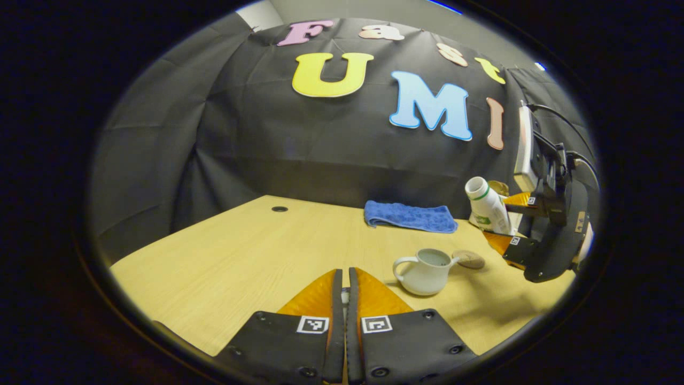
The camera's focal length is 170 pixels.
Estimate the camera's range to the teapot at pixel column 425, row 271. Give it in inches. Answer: 8.4 inches.
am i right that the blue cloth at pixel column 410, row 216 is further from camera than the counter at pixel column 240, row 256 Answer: Yes.
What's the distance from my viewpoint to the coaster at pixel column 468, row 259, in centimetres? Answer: 30.9 centimetres.
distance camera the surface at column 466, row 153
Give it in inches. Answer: 23.0 inches.
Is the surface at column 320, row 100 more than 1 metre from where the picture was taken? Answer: No.
